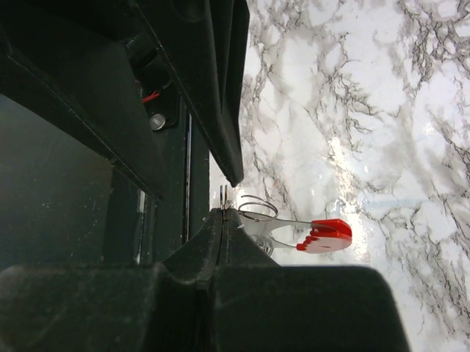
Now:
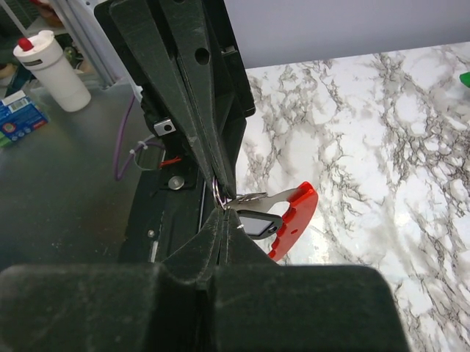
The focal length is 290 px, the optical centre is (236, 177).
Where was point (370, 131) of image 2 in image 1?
[382, 24]
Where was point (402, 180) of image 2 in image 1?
[423, 82]
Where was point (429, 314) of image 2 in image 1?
[452, 239]
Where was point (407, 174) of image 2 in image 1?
[431, 72]
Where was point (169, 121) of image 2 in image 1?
moved
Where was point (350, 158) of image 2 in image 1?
[357, 63]
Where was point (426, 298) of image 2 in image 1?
[449, 221]
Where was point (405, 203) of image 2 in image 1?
[426, 110]
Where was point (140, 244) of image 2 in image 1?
[127, 194]
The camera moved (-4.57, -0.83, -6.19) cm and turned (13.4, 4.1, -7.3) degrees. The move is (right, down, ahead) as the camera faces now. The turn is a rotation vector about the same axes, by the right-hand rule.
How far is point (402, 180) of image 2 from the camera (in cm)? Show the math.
Same point in image 1: (423, 82)
Lens distortion: small
Without the rotation = (423, 82) rotated by (-13.4, -4.1, 7.3) degrees = (394, 176)
Parallax in x = 394 - 402 = -8 px, too small to triangulate
Depth by eye ≈ 45.8 cm
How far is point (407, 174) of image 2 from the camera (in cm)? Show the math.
Same point in image 1: (431, 72)
Lens distortion: small
Without the rotation = (431, 72) rotated by (-13.4, -4.1, 7.3) degrees = (401, 168)
Parallax in x = 401 - 407 = -6 px, too small to triangulate
Depth by eye ≈ 46.3 cm
